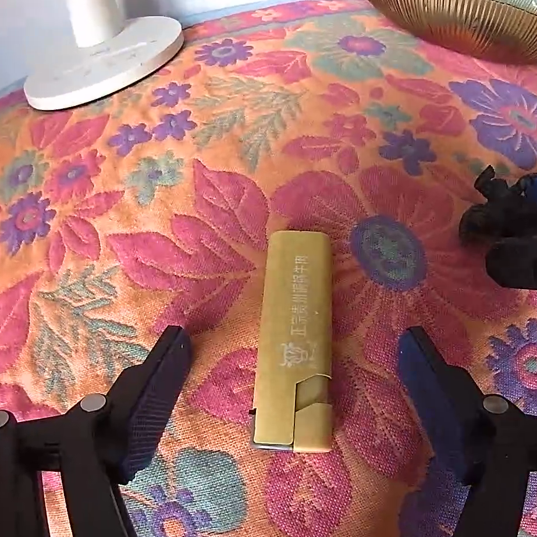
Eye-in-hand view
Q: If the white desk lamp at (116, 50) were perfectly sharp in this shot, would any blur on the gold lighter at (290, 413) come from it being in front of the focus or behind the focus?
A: in front of the focus
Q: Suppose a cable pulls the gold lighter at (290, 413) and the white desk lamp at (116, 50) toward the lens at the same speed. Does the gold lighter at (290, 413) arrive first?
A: yes
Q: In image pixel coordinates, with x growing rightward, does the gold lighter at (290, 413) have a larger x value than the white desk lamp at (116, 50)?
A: yes
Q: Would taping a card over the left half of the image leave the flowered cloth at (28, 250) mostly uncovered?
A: no
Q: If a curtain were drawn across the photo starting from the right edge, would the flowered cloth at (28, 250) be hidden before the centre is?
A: no
